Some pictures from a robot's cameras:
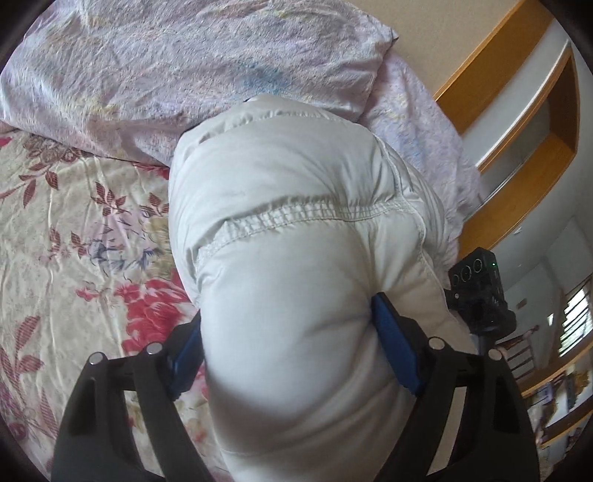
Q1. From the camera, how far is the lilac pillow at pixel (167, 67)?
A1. 16.6 centimetres

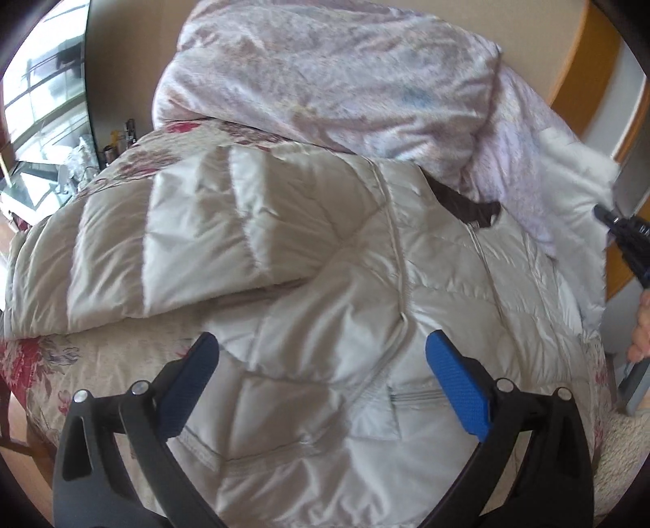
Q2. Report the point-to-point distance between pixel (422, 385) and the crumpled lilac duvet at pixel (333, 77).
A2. 48.5 centimetres

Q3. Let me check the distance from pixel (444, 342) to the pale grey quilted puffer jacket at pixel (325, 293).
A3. 10.3 centimetres

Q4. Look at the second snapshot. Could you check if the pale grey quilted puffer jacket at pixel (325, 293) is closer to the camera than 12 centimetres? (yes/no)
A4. No

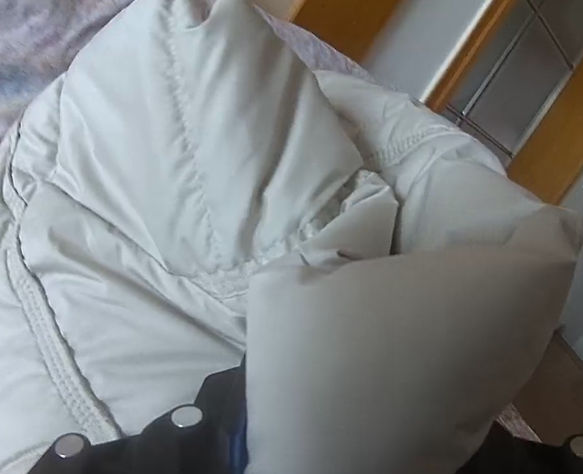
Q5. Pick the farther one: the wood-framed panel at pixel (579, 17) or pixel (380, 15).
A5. The wood-framed panel at pixel (579, 17)

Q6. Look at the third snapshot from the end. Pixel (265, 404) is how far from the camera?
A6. 6.7 centimetres

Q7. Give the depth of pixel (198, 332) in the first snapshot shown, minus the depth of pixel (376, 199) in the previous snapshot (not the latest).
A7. -22.6 centimetres

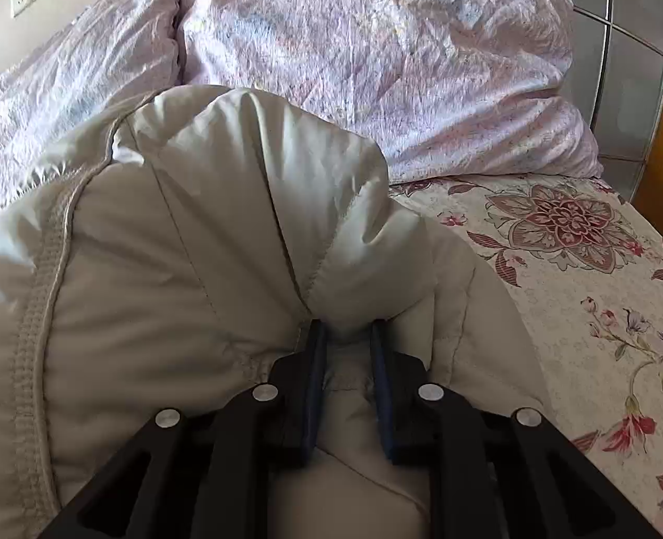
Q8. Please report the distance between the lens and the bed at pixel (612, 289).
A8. 20.5 centimetres

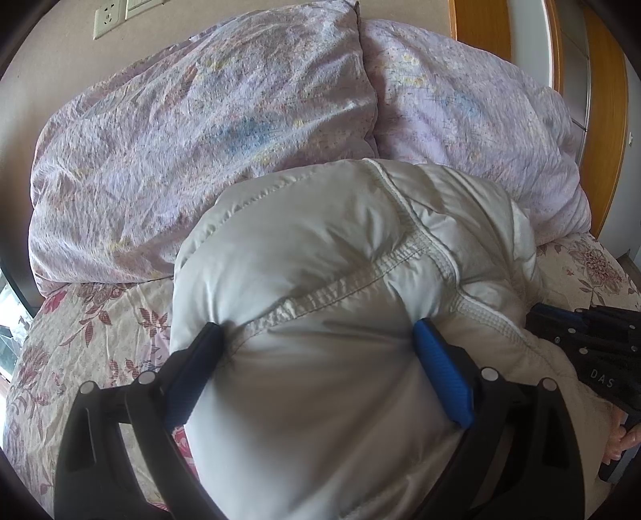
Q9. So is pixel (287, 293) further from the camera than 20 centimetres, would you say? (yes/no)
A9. No

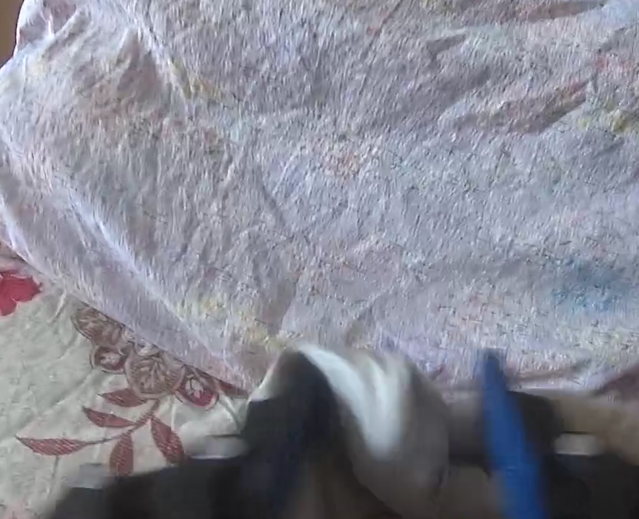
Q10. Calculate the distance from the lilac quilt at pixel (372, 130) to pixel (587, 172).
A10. 13.7 centimetres

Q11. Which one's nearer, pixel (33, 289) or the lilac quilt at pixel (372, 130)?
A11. The lilac quilt at pixel (372, 130)

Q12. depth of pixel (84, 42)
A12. 26.5 centimetres

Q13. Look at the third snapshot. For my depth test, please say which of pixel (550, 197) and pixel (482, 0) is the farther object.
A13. Pixel (550, 197)

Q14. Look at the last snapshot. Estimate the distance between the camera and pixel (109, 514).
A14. 6.1 centimetres

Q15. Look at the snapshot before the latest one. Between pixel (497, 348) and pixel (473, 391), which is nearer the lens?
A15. Pixel (473, 391)

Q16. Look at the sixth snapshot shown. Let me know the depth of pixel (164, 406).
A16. 27.0 centimetres

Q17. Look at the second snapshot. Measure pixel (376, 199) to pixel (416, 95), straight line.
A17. 25.4 centimetres

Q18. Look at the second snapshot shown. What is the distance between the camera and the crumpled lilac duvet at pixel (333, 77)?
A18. 36.8 centimetres

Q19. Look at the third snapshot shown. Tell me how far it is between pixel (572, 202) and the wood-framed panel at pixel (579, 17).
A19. 86.5 centimetres

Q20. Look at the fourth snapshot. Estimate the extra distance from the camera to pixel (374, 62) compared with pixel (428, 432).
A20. 21.8 centimetres

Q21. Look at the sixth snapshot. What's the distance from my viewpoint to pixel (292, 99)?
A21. 26.0 centimetres

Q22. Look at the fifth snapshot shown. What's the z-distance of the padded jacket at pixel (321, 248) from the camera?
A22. 10.8 centimetres

